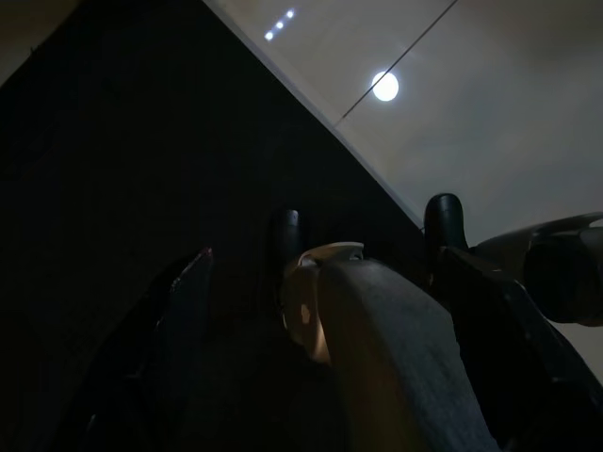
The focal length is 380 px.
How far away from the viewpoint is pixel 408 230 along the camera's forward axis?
599 mm

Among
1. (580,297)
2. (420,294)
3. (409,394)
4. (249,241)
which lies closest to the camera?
(409,394)

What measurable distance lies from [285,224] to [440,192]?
254 millimetres

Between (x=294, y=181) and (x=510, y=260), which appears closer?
(x=510, y=260)

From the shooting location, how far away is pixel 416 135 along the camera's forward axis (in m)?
0.589

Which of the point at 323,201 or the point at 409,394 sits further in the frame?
the point at 323,201

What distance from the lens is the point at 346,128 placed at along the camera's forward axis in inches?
22.83

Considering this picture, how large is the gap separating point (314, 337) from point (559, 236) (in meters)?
0.221

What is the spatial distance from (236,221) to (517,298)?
0.502 metres

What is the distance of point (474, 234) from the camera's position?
63.1cm

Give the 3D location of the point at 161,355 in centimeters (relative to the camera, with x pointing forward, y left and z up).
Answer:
(7.3, 2.8, -2.5)

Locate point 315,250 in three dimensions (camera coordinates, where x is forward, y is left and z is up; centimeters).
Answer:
(28.7, -0.9, -1.9)

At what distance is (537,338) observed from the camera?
70 millimetres

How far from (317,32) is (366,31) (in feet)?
0.248

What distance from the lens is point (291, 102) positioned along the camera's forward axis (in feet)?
1.855

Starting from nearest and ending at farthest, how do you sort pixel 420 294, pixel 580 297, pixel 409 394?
pixel 409 394 < pixel 420 294 < pixel 580 297

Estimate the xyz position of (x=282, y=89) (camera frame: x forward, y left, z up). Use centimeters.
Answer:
(56.3, 3.2, 20.4)

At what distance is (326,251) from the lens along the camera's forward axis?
279 mm

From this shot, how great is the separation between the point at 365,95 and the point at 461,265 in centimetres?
53.0

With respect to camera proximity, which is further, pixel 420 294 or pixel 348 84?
pixel 348 84

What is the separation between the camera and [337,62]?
573mm

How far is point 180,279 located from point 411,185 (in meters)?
0.550

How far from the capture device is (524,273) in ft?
1.117
